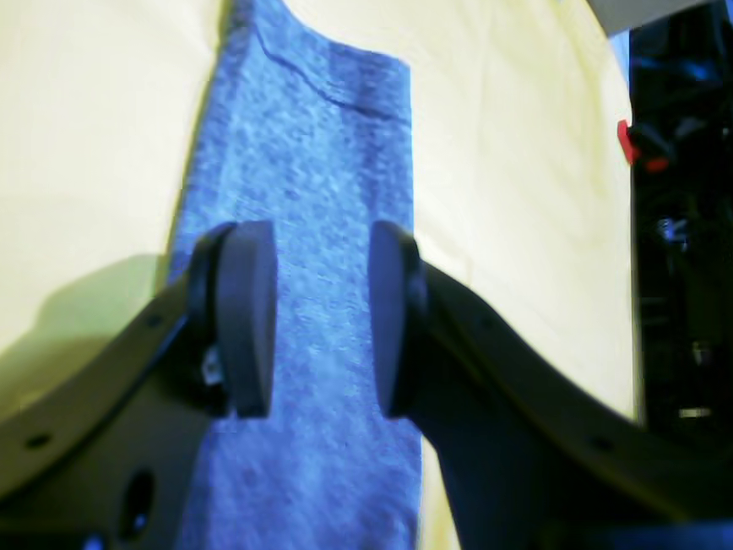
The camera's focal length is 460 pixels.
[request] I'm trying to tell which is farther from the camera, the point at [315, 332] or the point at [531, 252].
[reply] the point at [531, 252]
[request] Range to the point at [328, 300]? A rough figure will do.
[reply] 0.17 m
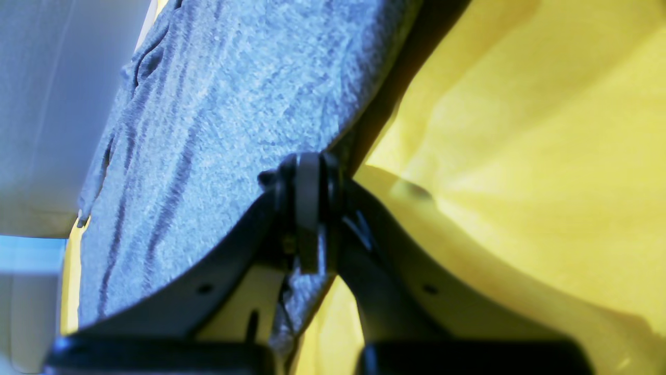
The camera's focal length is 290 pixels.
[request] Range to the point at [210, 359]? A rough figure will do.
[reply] 0.04 m
